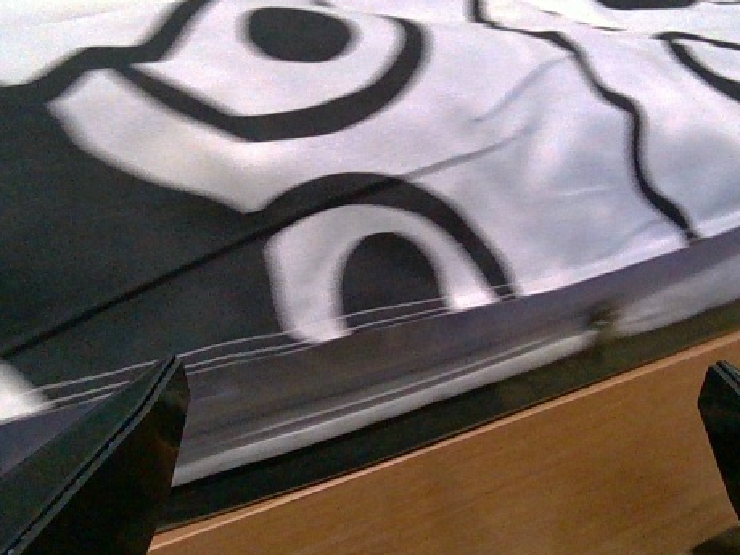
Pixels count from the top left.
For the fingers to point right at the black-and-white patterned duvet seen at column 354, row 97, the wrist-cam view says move up.
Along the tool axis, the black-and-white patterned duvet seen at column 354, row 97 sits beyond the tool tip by 4 inches.
